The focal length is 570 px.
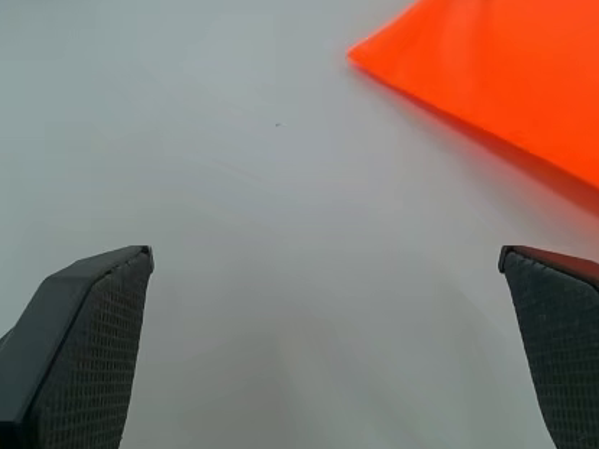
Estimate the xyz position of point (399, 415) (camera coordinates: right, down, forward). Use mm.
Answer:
(21, 41, 122)

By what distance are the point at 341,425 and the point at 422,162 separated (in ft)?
0.29

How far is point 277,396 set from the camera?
121 millimetres

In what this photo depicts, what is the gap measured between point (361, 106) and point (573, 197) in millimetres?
71

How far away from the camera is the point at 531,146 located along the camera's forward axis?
7.27 inches

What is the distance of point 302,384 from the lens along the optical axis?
12.4 cm

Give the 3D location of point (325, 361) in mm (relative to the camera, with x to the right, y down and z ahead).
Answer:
(6, 31, 129)

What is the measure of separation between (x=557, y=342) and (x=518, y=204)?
93 mm

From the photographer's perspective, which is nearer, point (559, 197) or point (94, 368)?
point (94, 368)

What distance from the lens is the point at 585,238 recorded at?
163 millimetres

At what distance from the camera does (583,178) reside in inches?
7.02

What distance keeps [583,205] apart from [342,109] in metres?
0.08

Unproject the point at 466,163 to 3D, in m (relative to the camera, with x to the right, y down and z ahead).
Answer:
(0.052, -0.019, 0.179)

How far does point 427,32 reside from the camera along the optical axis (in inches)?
8.29

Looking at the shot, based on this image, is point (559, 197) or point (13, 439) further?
point (559, 197)

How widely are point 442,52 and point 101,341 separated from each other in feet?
0.56

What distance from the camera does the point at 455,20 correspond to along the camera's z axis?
21.1cm

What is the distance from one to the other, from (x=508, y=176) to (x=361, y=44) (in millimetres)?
72

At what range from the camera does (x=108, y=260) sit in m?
0.09

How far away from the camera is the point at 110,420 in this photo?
0.08 metres
